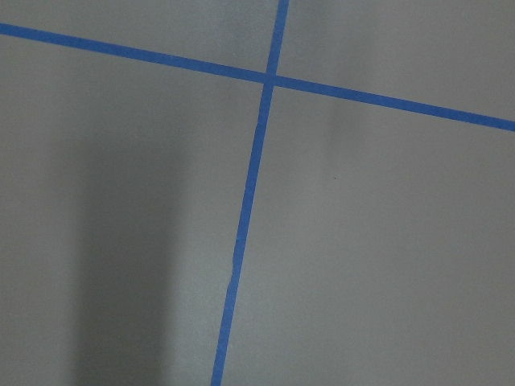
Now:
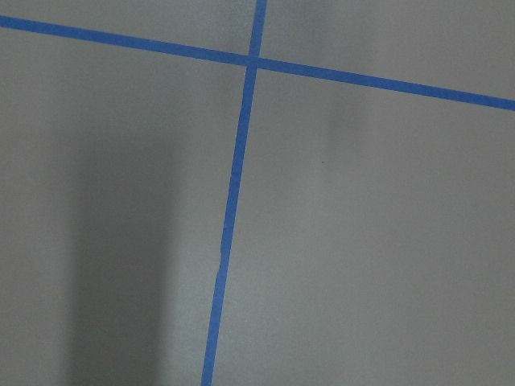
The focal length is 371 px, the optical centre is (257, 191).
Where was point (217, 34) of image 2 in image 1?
[236, 51]
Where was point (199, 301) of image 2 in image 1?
[210, 311]
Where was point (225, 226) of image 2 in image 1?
[238, 238]
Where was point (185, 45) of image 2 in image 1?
[204, 61]
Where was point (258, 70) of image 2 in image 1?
[275, 87]
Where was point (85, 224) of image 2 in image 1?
[102, 233]
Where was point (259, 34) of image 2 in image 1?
[276, 52]
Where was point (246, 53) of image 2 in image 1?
[264, 71]
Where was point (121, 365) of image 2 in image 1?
[133, 371]
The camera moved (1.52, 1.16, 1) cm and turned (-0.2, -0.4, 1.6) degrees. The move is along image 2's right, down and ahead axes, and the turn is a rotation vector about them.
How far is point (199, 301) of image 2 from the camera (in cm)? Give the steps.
Same point in image 1: (210, 311)
Lens distortion: small
Corrected for the turn = (210, 311) rotated by (0.2, 0.4, -1.6) degrees = (216, 311)
Disparity in x = 216 - 199 = 17 px
Pixels from centre = 216 - 257 = -41 px
Depth = (focal length * move right - pixels from centre * move ahead) / disparity = (371 * 1.52 - (-41) * 1) / 17 = (563.92 - (-41)) / 17 = 604.92 / 17 = 35.6 cm
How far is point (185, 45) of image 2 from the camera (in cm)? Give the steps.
Same point in image 1: (204, 61)
Lens distortion: small
Corrected for the turn = (204, 61) rotated by (0.2, 0.4, -1.6) degrees = (203, 61)
Disparity in x = 203 - 185 = 18 px
Pixels from centre = 203 - 257 = -54 px
Depth = (focal length * move right - pixels from centre * move ahead) / disparity = (371 * 1.52 - (-54) * 1) / 18 = (563.92 - (-54)) / 18 = 617.92 / 18 = 34.3 cm
